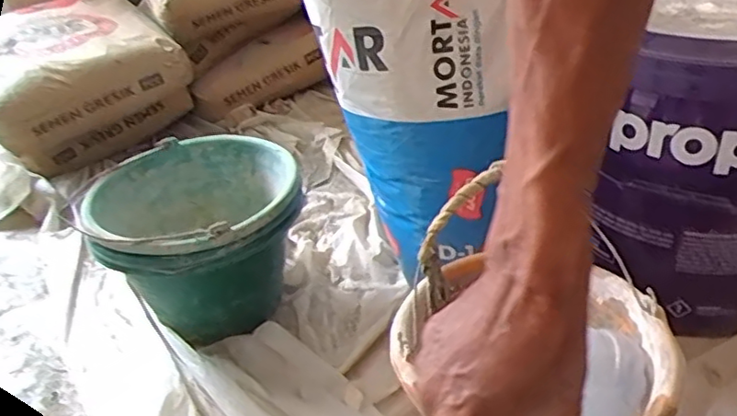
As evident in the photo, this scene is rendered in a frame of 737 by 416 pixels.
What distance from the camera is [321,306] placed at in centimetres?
85.7

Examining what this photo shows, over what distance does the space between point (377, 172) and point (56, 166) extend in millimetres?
817

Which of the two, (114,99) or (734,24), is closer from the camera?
(734,24)

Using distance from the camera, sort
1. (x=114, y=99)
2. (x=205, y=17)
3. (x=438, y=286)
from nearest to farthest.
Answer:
(x=438, y=286)
(x=114, y=99)
(x=205, y=17)

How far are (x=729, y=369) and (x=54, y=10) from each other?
4.769 ft

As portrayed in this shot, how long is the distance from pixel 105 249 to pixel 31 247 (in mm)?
440

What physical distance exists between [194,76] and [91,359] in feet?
2.315

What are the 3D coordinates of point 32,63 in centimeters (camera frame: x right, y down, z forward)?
(-64.1, -27.6, 118.1)

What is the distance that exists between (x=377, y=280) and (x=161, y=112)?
27.56 inches

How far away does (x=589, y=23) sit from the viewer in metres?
0.284

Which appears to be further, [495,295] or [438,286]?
[438,286]

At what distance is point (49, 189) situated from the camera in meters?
1.217

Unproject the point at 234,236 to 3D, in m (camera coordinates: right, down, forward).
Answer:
(-0.148, 0.031, 0.687)

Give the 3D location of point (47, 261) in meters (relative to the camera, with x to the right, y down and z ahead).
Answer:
(-0.518, 0.087, 0.998)

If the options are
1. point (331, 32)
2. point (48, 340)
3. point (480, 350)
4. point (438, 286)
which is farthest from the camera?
point (48, 340)

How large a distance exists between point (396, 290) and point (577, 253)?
22.61 inches

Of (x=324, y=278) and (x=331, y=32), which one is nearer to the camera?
(x=331, y=32)

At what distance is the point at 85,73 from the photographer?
1197 mm

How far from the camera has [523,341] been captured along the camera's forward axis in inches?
11.74

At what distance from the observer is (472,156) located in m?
0.683

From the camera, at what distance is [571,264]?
0.300m

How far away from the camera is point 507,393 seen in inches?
11.72

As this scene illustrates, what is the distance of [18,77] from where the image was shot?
1159mm
